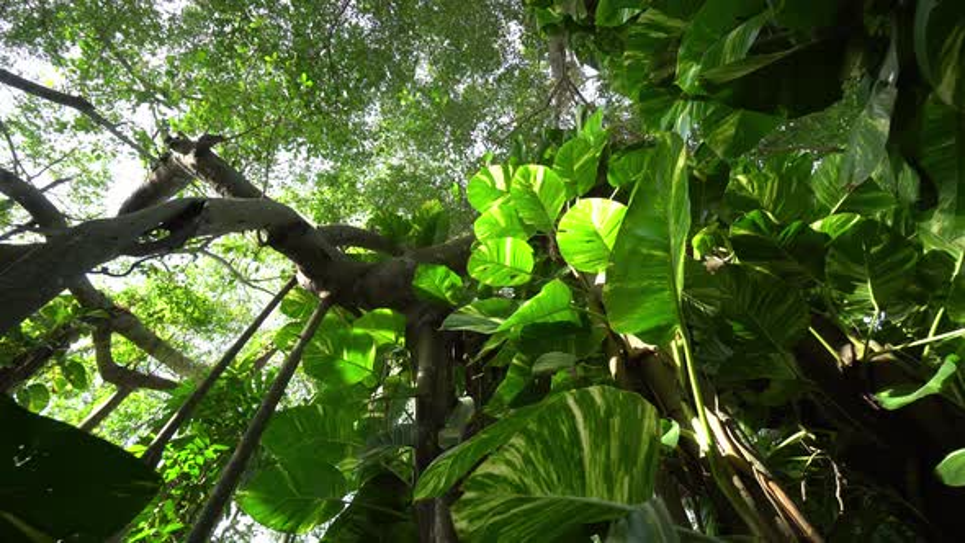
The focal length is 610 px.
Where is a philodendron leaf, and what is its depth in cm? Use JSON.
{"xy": [651, 251], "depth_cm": 139.9}
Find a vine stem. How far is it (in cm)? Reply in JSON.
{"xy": [695, 391], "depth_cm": 147.2}
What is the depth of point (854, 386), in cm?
184.3
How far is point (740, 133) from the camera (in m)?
1.664
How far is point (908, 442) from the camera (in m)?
1.722
